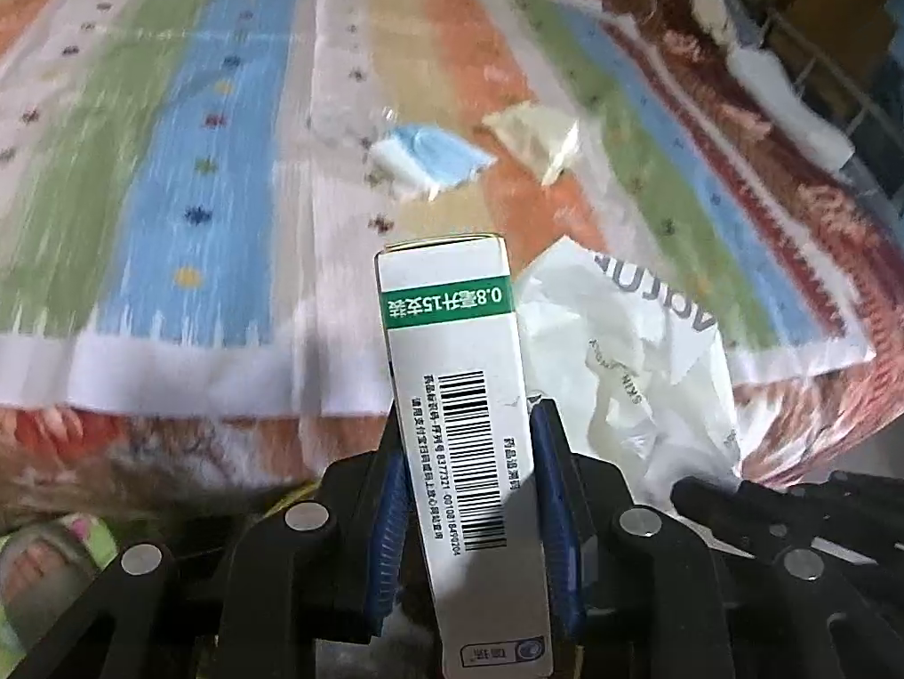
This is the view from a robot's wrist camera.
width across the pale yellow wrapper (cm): 9
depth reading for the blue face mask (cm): 48
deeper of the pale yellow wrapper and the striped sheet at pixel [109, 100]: pale yellow wrapper
